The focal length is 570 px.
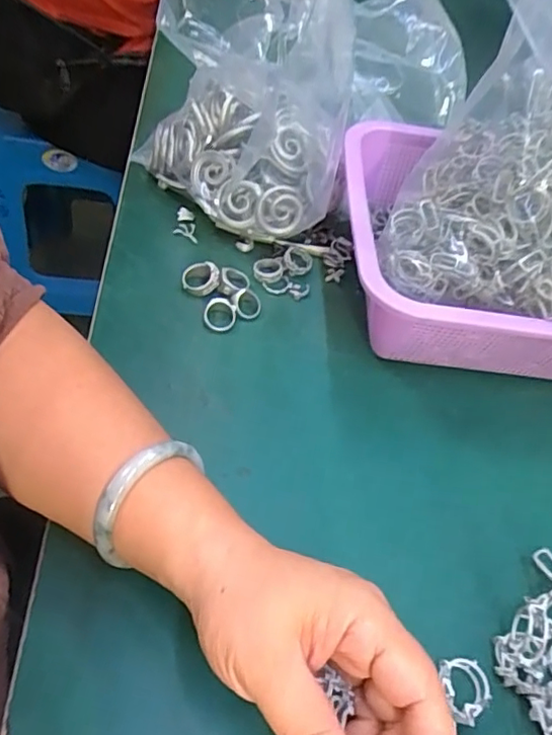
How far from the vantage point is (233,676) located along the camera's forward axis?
0.211 meters

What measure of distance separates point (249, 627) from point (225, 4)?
1.230 ft

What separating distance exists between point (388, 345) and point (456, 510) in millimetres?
119

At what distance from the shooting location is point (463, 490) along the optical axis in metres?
0.370

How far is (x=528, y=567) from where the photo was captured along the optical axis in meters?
0.343

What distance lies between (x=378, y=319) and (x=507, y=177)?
0.119 meters

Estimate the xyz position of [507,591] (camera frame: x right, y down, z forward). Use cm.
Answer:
(13.5, 13.1, 33.1)

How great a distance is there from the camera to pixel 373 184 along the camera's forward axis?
51.2 cm

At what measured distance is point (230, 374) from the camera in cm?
39.1

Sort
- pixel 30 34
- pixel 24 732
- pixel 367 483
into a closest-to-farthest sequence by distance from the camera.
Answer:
pixel 24 732 < pixel 367 483 < pixel 30 34

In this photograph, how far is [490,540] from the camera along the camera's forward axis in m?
0.351

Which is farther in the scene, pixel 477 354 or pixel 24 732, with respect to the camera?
pixel 477 354

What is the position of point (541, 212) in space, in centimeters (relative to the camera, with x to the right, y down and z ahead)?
(16.2, -9.4, 36.1)

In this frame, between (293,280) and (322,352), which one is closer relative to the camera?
(322,352)

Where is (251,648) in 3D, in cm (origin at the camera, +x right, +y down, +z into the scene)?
(-0.9, 10.6, 20.9)

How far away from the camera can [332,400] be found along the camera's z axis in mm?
395

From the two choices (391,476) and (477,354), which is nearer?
(391,476)

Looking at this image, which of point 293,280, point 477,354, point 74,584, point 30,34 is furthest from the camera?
point 30,34

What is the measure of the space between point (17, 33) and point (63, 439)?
718 millimetres

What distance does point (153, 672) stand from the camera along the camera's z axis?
26.5cm

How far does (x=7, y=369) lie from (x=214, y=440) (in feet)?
0.424

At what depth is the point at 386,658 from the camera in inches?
8.10

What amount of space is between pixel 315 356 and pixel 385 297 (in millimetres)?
82
